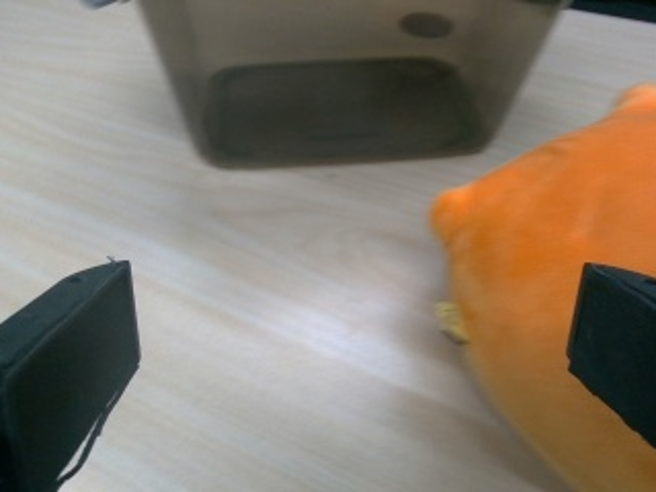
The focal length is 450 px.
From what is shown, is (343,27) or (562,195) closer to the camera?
(562,195)

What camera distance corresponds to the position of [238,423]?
18.6 centimetres

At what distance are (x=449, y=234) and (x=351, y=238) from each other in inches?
3.01

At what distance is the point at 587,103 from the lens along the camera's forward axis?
330 millimetres

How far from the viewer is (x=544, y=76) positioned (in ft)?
1.152

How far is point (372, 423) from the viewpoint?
188 millimetres

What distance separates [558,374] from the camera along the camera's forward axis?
0.131 meters

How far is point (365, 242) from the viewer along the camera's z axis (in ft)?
0.808

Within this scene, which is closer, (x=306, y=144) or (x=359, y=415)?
(x=359, y=415)

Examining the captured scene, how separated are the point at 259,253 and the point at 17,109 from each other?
227 mm

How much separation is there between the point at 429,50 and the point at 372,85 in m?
0.033

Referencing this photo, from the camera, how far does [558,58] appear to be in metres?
0.369

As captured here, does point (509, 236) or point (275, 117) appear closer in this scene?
point (509, 236)

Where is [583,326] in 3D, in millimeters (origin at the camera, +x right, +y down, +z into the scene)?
(47, 15, 83)

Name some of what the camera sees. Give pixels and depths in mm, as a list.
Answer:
- box [339, 93]: 243 mm
- toy [585, 236]: 133 mm

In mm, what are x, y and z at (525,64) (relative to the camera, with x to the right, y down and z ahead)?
(107, -99, 245)

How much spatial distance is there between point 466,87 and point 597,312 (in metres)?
0.201

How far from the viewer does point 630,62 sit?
1.203 feet
